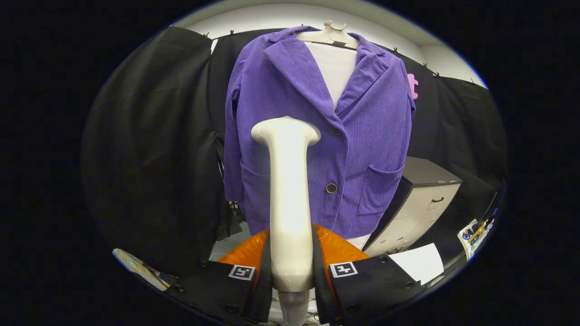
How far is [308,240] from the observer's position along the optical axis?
0.342 feet

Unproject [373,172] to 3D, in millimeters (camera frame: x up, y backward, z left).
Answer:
(-9, -311, -185)

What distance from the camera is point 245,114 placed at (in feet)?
0.910

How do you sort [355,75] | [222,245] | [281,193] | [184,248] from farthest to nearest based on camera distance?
[222,245]
[184,248]
[355,75]
[281,193]

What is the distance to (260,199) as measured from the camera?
321mm

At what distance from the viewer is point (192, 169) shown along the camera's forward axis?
0.940m

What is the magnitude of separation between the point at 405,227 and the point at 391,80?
2.174 ft

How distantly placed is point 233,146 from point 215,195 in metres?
1.083

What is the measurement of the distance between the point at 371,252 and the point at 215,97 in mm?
1560

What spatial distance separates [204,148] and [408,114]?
1.236 metres

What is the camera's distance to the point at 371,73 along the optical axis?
242 millimetres

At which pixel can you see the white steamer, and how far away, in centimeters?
[289,190], 12.9 centimeters

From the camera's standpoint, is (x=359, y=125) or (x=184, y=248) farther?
(x=184, y=248)

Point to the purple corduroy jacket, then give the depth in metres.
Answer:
(362, 136), 0.285 metres

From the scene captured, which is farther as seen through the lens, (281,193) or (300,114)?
(300,114)

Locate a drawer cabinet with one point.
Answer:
(421, 203)

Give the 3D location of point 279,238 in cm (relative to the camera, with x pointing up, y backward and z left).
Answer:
(-6.2, -10.4, 1.1)

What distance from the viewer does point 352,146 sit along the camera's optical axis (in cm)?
28.9

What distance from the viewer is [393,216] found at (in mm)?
422

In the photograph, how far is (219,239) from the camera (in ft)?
4.157
